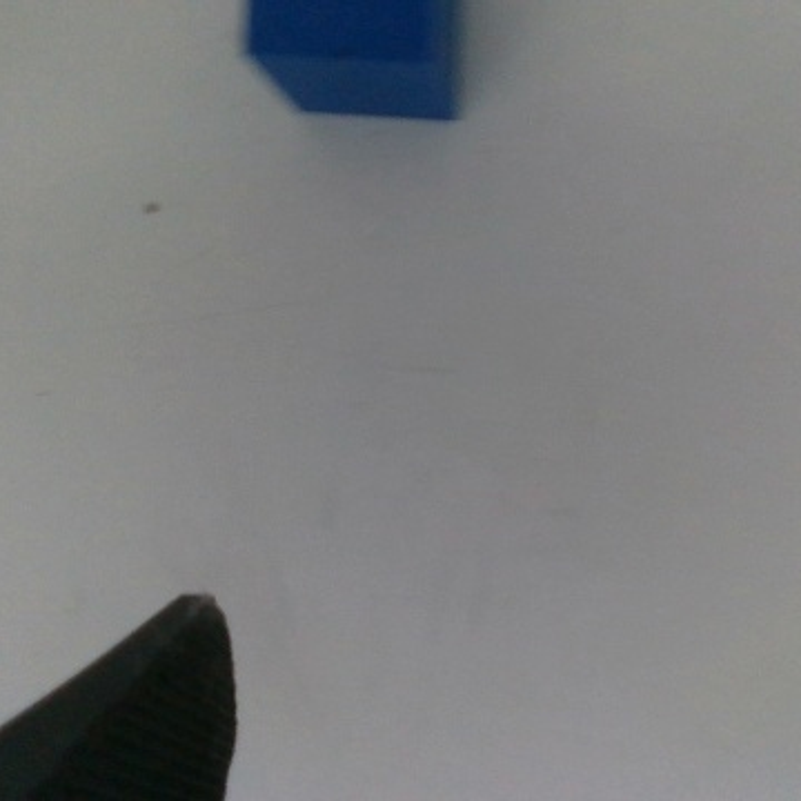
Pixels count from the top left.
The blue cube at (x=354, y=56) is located 18.9 centimetres from the end effector's fingertips.
